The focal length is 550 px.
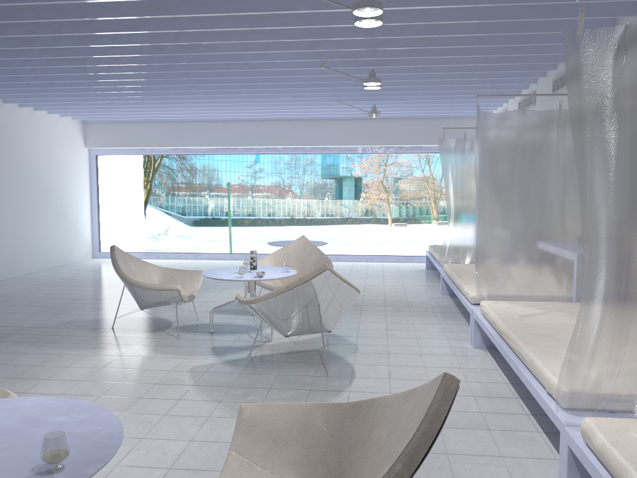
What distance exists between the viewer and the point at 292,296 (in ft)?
12.1

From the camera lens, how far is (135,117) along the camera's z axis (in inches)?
367

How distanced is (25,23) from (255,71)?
7.44 feet

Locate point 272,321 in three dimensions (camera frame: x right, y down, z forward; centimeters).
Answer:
(-32, 57, 384)

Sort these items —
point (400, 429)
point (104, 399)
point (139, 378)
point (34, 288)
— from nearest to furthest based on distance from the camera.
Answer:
1. point (400, 429)
2. point (104, 399)
3. point (139, 378)
4. point (34, 288)

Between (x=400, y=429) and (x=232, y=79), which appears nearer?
(x=400, y=429)

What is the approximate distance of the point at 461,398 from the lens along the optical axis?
3.30 m

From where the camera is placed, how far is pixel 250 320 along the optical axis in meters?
5.28

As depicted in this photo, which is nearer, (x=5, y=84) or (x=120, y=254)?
(x=120, y=254)

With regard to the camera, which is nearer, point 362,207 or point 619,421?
point 619,421

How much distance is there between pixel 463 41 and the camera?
4.65 m

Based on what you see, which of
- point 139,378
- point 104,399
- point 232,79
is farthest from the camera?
point 232,79

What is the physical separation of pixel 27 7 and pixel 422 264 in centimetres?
698

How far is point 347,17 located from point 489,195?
1729 mm

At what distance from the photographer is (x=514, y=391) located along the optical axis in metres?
3.42

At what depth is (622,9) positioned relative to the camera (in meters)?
3.85

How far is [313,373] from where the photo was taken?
375 cm

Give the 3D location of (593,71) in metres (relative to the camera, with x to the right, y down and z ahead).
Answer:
(1.04, -0.63, 2.09)

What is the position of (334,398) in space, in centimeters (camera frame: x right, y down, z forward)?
(10, 95, 331)

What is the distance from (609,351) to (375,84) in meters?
3.68

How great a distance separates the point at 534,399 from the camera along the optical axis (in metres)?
3.28

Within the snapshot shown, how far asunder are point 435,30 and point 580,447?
10.9ft

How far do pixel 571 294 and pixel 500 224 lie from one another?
77 cm
